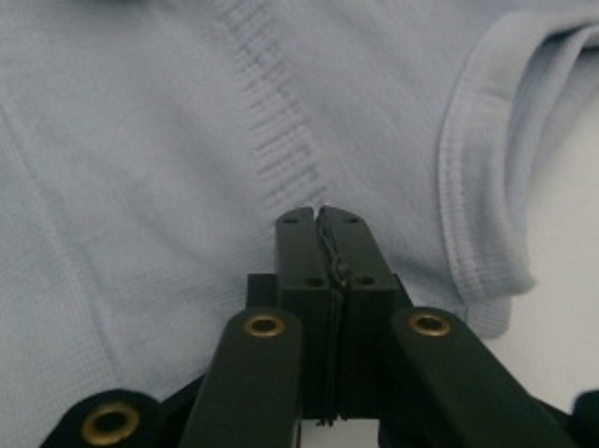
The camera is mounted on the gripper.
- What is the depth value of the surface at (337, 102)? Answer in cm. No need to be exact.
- About 11 cm
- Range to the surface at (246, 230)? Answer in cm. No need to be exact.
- About 10 cm
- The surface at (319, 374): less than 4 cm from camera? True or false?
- False
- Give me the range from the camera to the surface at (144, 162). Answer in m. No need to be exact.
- About 0.11 m
